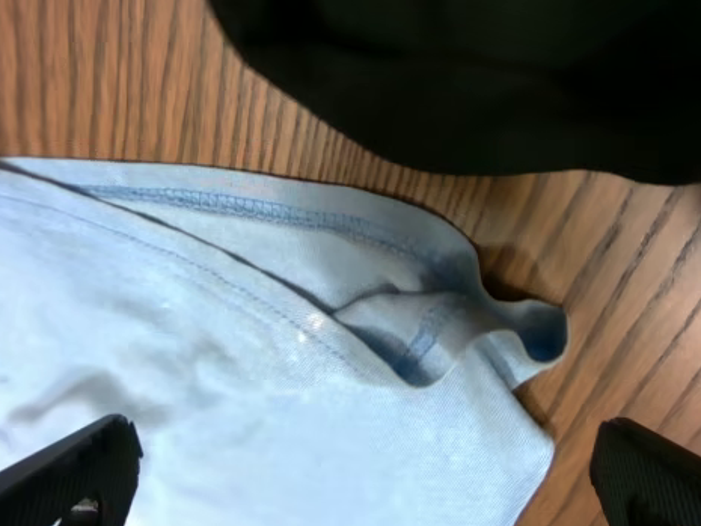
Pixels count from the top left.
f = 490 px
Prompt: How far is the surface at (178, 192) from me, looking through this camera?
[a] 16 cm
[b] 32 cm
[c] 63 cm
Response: [a]

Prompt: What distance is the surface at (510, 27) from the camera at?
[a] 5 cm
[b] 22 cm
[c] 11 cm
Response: [c]

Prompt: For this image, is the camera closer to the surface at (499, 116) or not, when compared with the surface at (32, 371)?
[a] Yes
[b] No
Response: [a]

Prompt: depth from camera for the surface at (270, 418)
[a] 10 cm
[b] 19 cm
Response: [b]

